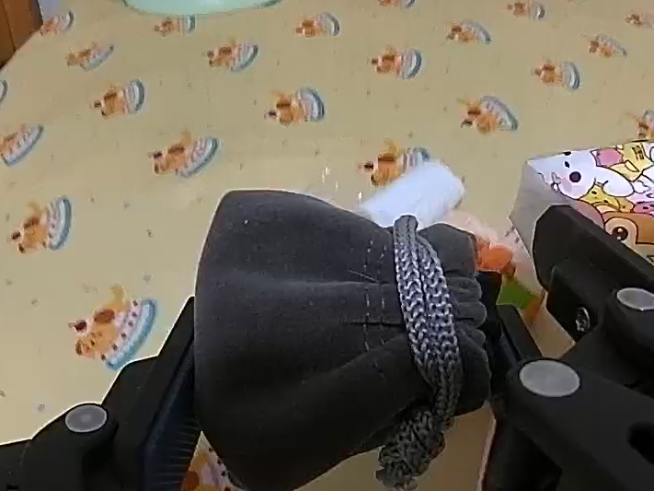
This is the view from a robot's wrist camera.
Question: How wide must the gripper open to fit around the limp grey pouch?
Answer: 5.0cm.

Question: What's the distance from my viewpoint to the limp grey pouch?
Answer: 9.1cm.

